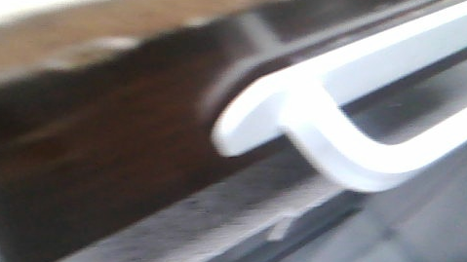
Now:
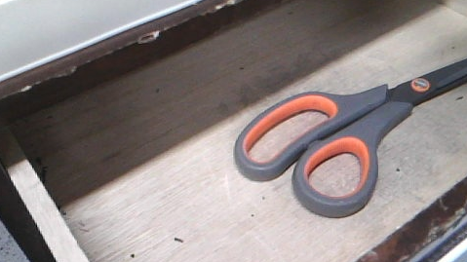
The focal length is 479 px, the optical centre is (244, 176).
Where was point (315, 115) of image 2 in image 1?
out of view
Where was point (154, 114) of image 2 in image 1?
out of view
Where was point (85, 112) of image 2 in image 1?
out of view
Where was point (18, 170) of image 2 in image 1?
out of view
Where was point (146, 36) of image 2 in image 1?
out of view
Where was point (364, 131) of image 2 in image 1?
out of view
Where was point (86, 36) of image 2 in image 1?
out of view
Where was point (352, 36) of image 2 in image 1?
out of view
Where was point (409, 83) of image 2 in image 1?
out of view
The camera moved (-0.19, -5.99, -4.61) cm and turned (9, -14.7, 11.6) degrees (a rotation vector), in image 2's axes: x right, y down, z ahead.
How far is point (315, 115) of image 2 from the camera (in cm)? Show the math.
Match in image 1: out of view, so can't triangulate
Depth ≈ 29.2 cm
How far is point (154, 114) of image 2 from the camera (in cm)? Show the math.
Match in image 1: out of view, so can't triangulate
Depth ≈ 29.8 cm
